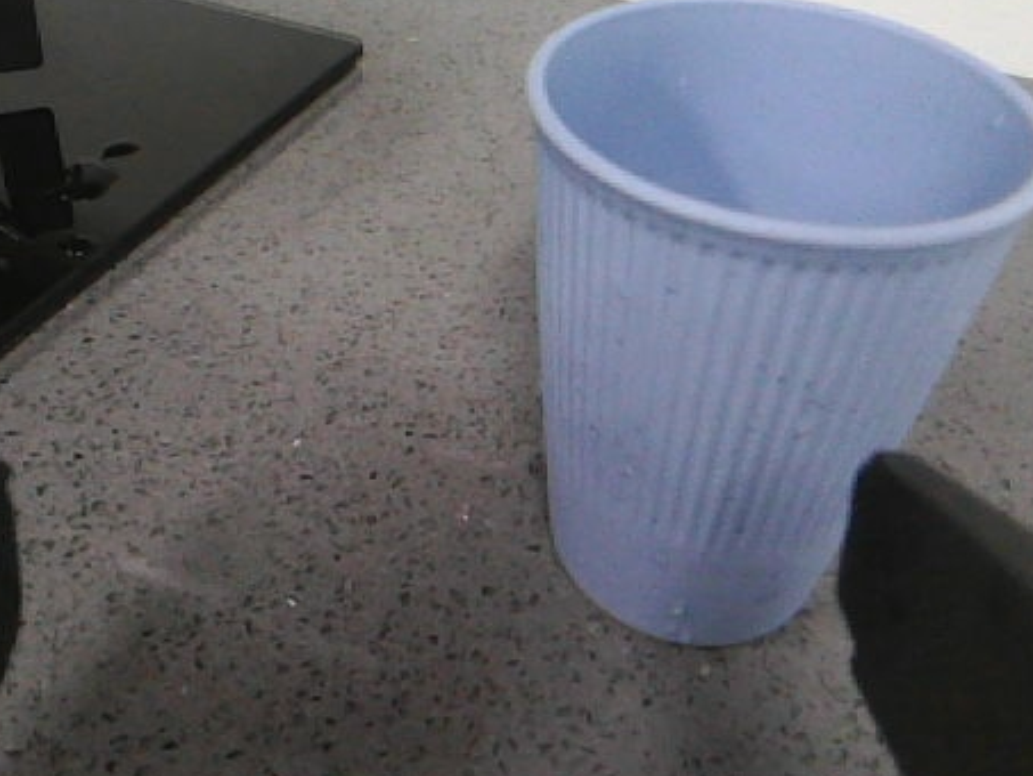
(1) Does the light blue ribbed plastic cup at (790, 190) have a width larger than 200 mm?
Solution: No
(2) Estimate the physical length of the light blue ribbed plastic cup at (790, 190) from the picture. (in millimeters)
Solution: 117 mm
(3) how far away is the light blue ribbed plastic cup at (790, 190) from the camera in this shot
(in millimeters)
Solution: 223 mm
